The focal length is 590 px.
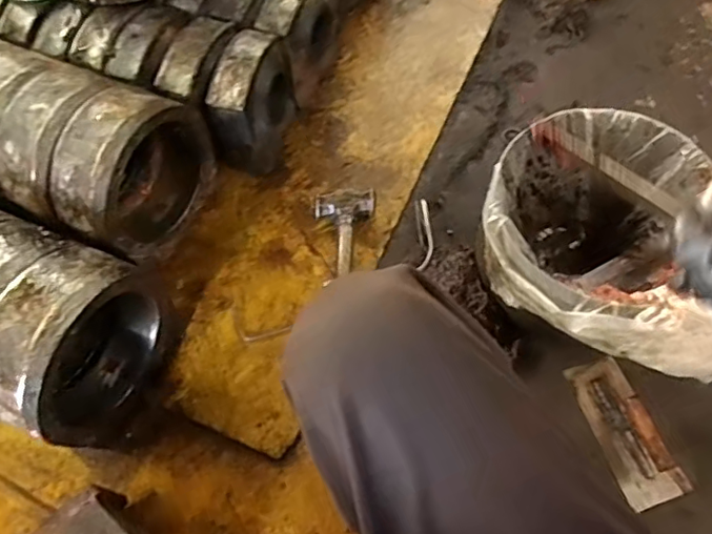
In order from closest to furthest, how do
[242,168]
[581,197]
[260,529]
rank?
[260,529] < [581,197] < [242,168]

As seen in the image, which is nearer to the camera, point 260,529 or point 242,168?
point 260,529

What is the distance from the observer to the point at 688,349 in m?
0.651

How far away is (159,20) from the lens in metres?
0.907

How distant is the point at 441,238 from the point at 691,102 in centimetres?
54.0

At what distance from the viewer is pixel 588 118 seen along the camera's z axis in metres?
0.784

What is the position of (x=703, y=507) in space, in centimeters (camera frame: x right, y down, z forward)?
(43.3, 30.0, 74.0)

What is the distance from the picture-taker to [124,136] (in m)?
0.729

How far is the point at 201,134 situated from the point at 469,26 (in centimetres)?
56.9

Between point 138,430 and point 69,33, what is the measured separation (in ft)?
1.964

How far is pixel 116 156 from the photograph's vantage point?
0.726 m

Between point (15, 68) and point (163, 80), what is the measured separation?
187 mm

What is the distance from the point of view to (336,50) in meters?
1.055

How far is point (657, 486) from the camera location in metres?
0.753

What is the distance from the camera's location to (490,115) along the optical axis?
1024 mm

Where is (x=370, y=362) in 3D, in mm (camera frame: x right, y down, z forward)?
(9, 56, 347)

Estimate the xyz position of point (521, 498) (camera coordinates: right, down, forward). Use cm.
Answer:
(9.2, 12.9, 33.1)

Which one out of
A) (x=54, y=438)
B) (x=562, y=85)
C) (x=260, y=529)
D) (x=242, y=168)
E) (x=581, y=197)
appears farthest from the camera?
(x=562, y=85)

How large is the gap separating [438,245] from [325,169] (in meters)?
0.230

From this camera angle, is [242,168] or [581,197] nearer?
[581,197]

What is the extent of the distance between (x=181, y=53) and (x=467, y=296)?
0.538 meters

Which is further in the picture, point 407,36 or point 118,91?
point 407,36

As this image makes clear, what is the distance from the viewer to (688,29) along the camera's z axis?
3.669 ft
